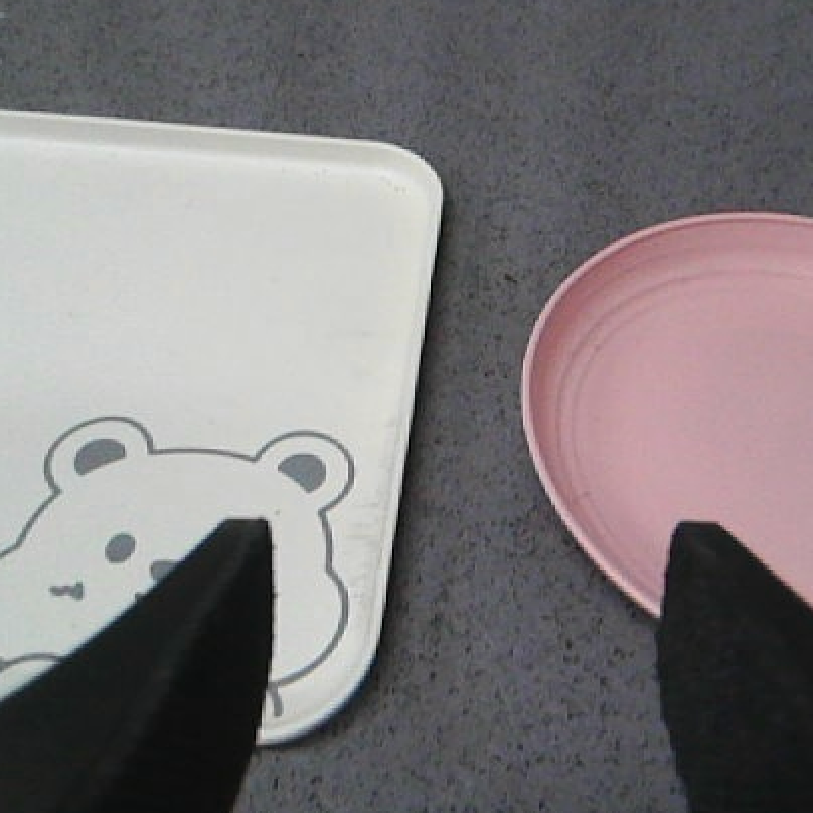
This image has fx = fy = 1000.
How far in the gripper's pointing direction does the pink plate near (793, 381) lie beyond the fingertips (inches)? approx. 9.6 inches
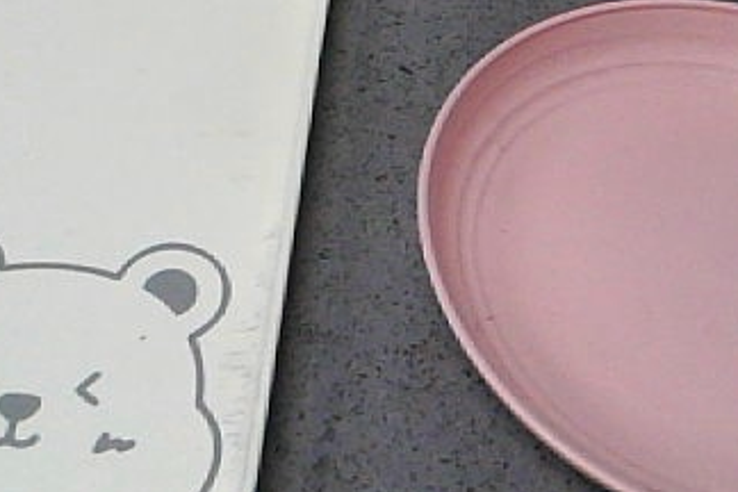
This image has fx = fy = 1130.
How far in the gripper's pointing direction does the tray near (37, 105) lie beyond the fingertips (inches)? approx. 10.5 inches
